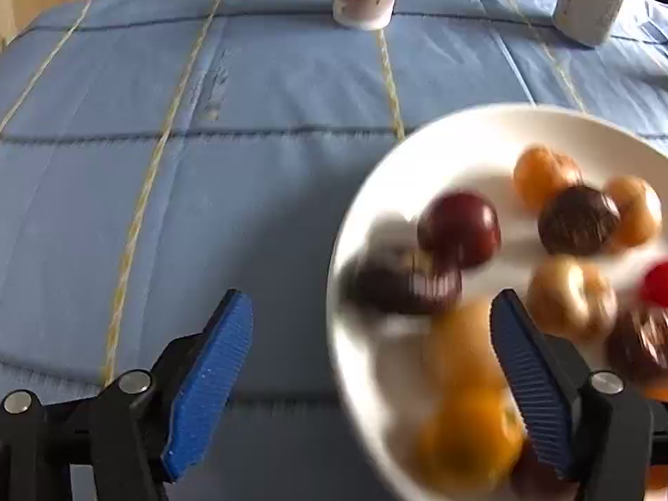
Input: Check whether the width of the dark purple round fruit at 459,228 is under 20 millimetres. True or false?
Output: False.
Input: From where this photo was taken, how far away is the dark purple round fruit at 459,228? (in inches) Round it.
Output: I'd say 7 inches.
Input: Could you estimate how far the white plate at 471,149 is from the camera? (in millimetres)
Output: Close to 237 millimetres.
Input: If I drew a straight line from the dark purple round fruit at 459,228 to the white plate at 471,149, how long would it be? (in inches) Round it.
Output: Around 3 inches, point to point.
